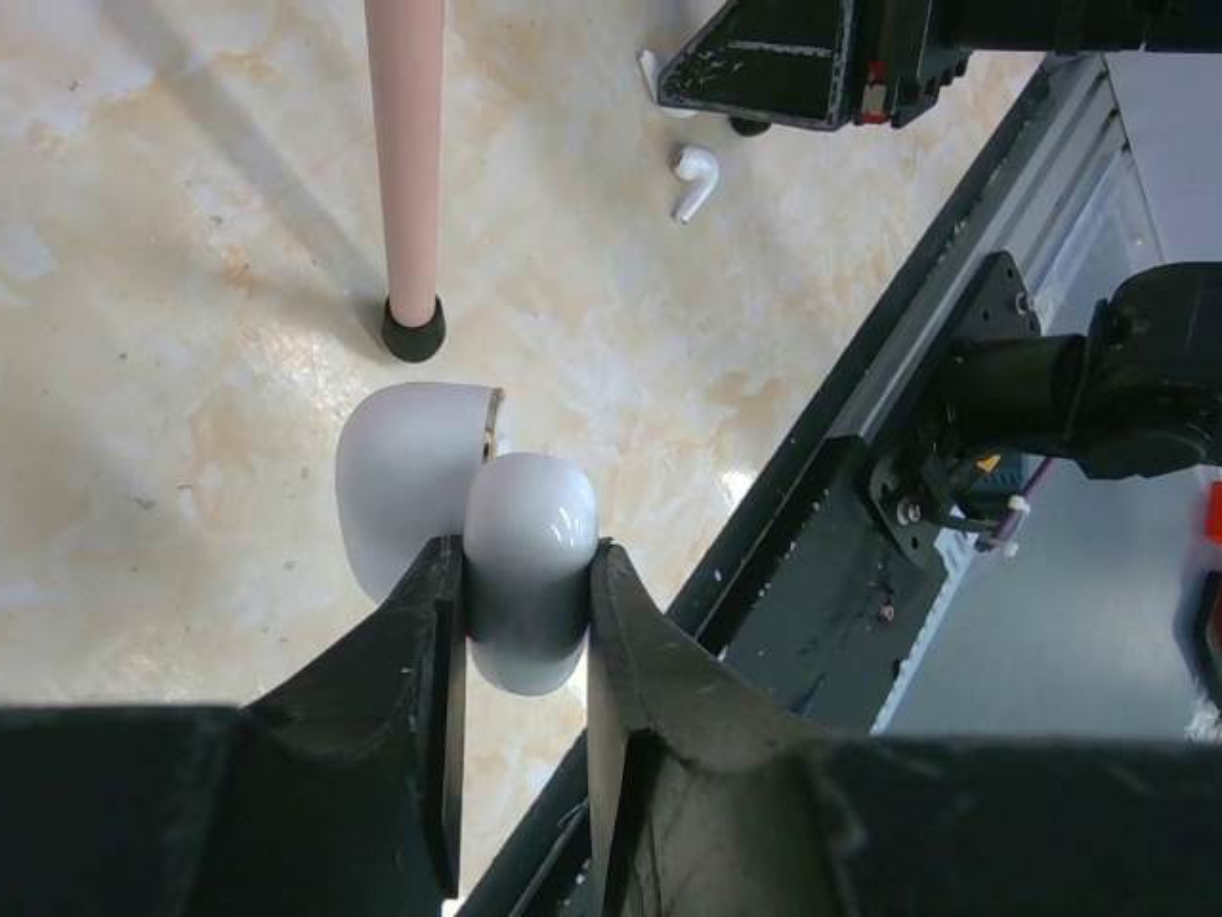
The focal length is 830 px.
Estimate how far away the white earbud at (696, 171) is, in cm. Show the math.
Actual size ≈ 2.7 cm
Edges: (696, 146), (696, 213)
Size in pixels = 213 − 146 = 67 px
Depth = focal length × actual size ÷ size in pixels = 830 × 2.7 ÷ 67 = 33.4 cm
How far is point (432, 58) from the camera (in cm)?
14.5
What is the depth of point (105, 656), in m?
0.224
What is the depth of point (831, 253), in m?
0.407
